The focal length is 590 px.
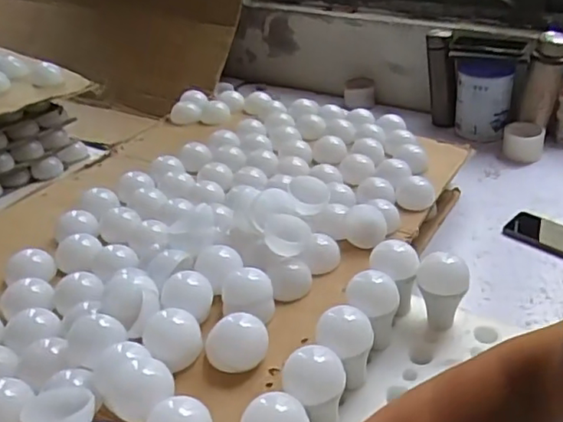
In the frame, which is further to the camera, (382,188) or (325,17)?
(325,17)

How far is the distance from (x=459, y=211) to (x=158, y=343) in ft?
2.24

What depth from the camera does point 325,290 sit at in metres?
0.82

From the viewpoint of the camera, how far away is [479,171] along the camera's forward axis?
1.25 meters

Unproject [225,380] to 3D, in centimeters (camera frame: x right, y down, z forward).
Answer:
(-6.3, 19.5, 69.7)

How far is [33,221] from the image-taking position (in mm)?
1073

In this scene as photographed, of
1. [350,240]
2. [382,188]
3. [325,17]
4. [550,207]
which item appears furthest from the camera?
[325,17]

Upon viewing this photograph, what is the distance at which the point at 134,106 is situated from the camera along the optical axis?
169.2 cm

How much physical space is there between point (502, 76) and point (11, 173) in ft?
3.72

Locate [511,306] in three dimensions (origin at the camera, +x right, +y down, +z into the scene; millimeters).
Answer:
(360, 150, 904)

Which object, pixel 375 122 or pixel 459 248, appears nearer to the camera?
pixel 459 248

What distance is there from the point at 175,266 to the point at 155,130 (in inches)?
24.03

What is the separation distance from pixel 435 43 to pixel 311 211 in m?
0.69

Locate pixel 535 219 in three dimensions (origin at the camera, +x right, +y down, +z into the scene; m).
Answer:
(0.484, 0.016, 1.094)

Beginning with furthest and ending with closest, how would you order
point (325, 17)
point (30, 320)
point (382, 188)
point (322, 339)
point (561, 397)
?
point (325, 17) > point (382, 188) > point (30, 320) > point (322, 339) > point (561, 397)

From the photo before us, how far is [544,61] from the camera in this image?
1.29 meters

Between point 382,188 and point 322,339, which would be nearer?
point 322,339

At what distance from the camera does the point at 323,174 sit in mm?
1015

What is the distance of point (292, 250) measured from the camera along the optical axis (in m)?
0.82

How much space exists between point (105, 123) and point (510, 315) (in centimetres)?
115.3

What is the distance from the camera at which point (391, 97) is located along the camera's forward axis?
62.32 inches

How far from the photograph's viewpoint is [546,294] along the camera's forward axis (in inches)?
36.45

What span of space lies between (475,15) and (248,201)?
3.006 feet
